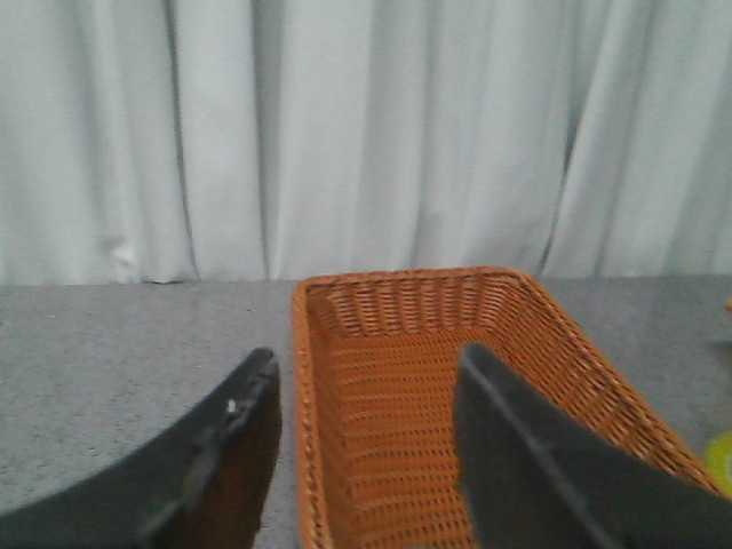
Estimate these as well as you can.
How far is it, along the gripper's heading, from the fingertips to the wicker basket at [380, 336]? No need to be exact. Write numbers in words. thirty-nine centimetres
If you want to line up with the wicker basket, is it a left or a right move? right
